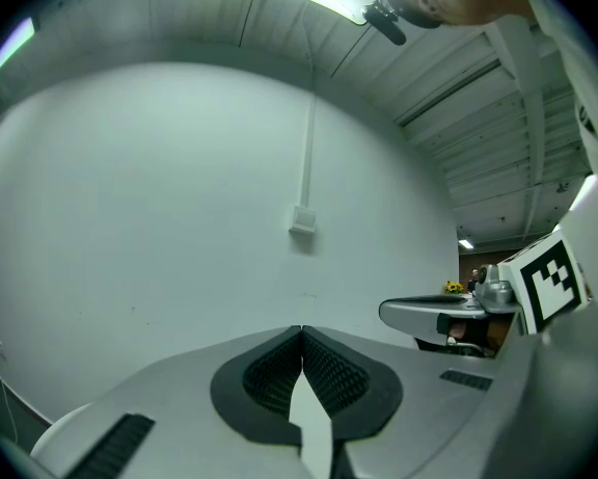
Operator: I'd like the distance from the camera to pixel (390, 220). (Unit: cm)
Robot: 81.1 centimeters
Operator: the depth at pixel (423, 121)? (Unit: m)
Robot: 0.996 meters
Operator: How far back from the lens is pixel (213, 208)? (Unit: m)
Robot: 0.468 meters
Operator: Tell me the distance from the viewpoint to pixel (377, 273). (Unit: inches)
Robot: 27.9 inches
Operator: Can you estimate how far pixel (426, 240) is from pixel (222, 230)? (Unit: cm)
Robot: 128.2 centimeters
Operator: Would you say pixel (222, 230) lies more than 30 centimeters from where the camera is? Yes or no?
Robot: yes
